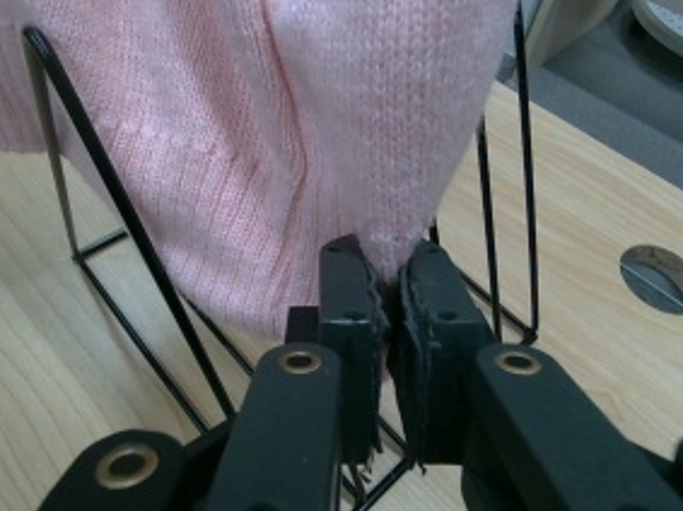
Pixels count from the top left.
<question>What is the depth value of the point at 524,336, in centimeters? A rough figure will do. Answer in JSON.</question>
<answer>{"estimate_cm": 27}</answer>
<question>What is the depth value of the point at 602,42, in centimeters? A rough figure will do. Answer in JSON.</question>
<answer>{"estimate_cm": 160}</answer>
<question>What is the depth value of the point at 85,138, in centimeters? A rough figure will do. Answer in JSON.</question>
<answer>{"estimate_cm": 13}</answer>
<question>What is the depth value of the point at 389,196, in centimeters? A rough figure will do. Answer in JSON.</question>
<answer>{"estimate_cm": 9}</answer>
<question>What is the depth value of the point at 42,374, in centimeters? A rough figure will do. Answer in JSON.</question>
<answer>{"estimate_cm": 24}</answer>
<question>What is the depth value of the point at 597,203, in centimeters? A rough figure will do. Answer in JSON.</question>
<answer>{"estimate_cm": 34}</answer>
